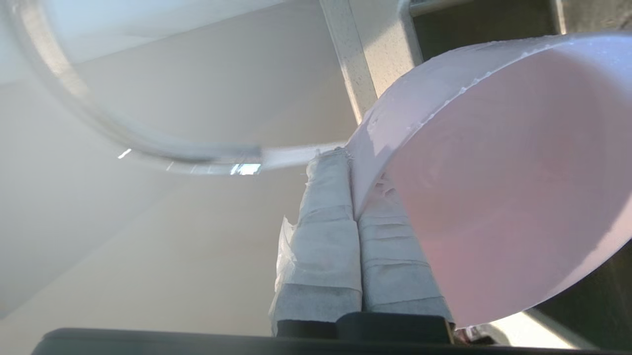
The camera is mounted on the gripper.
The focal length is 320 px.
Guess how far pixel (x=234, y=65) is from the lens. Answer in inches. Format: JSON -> {"value_in": 22.5}
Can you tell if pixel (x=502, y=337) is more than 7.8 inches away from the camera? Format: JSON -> {"value": true}
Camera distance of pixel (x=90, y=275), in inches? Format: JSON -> {"value_in": 22.6}
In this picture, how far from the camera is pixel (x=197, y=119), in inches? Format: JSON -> {"value_in": 22.5}
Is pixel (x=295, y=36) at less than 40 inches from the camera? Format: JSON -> {"value": true}
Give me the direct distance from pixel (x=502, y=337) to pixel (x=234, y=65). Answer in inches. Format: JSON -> {"value_in": 23.8}
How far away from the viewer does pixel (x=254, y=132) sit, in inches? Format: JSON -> {"value_in": 23.4}
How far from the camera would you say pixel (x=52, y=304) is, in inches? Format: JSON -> {"value_in": 22.5}
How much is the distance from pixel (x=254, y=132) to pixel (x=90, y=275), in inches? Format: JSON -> {"value_in": 15.5}
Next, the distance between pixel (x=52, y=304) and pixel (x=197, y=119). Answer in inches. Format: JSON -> {"value_in": 16.7}
